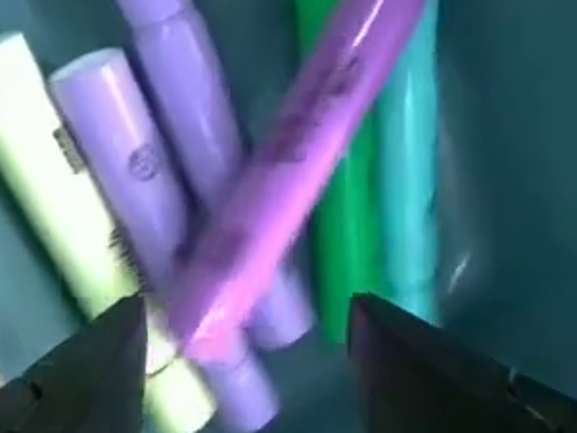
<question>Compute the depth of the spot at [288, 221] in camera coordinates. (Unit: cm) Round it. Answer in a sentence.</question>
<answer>The estimated depth of the spot at [288, 221] from the camera is 15cm.</answer>
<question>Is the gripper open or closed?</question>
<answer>The gripper is open.</answer>
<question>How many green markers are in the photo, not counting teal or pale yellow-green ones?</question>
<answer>There is one green marker.</answer>
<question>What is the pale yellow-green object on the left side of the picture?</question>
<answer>A marker</answer>
